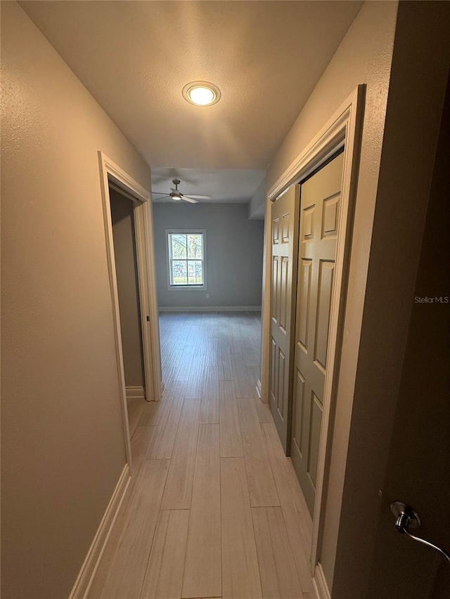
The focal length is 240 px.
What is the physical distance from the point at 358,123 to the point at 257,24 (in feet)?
1.65

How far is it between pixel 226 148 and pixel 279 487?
8.32 feet

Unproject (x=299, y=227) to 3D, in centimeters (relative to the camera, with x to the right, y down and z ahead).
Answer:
(49, -48, 160)

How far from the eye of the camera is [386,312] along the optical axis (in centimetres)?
73

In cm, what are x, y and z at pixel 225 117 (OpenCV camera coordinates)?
(0, -109, 145)

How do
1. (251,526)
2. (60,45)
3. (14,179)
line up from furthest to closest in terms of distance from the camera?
1. (251,526)
2. (60,45)
3. (14,179)

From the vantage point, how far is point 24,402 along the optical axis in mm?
812

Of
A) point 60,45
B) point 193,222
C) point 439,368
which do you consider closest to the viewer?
point 439,368

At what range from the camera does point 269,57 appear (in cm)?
99

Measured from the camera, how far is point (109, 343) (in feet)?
4.84

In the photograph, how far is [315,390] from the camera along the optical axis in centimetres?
136

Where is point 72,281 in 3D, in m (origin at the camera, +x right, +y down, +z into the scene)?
(-0.69, -0.08, 1.10)

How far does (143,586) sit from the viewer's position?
116 centimetres

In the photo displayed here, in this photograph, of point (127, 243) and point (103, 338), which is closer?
point (103, 338)

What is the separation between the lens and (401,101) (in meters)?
0.64

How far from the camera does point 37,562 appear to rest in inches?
33.8

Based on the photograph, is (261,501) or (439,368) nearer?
(439,368)

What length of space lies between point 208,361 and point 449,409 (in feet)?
10.8

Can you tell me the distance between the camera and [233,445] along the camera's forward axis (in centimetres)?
204

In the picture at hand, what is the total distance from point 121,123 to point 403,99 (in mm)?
1570

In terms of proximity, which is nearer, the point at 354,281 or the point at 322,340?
the point at 354,281

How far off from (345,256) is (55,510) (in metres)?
1.51

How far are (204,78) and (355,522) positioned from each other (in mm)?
1897
